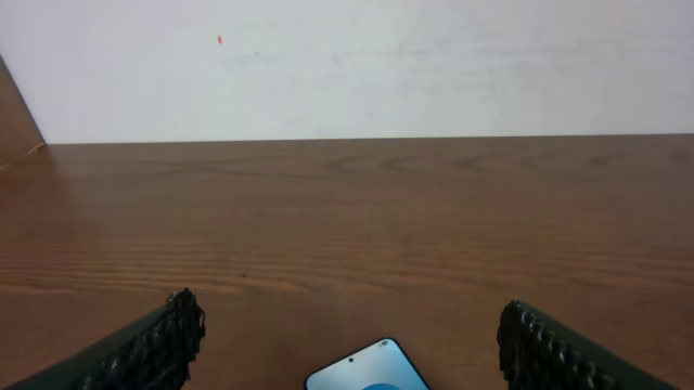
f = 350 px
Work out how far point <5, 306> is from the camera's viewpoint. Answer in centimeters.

Close to 31.3 cm.

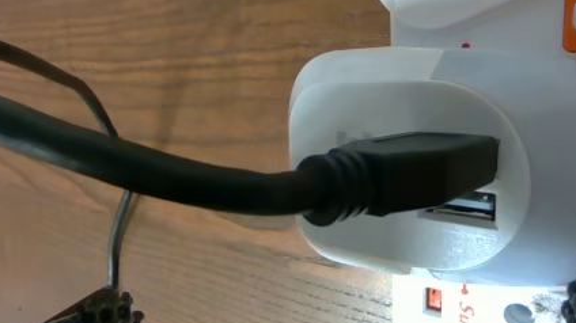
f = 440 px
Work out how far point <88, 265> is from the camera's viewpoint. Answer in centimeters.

Close to 30.2 cm.

